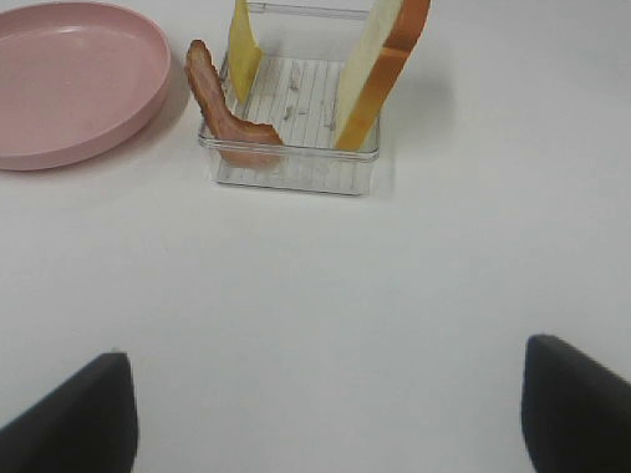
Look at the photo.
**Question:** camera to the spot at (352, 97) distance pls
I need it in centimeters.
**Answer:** Roughly 46.8 cm from the viewpoint.

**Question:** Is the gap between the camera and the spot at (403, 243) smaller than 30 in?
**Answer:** yes

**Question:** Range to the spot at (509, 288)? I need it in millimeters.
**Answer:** The camera is 419 mm from the spot at (509, 288).

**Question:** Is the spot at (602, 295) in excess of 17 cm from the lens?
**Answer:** yes

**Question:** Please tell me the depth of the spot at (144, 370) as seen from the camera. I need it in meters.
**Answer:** The spot at (144, 370) sits about 0.377 m away.

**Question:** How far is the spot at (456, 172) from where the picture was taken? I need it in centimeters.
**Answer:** Roughly 48.7 cm.

